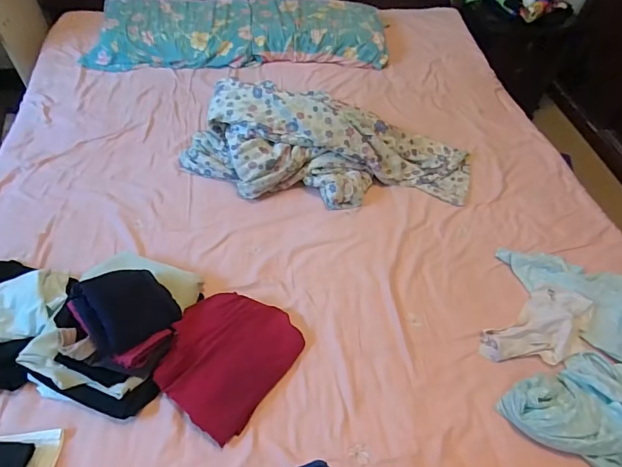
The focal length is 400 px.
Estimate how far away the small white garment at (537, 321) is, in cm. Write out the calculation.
Edges: (479, 347), (590, 347)
True span ~ 25.0 cm
Span in the image = 590 - 479 = 111 px
Distance = focal length * true span / span in the image = 400 * 25.0 / 111 = 90.1 cm
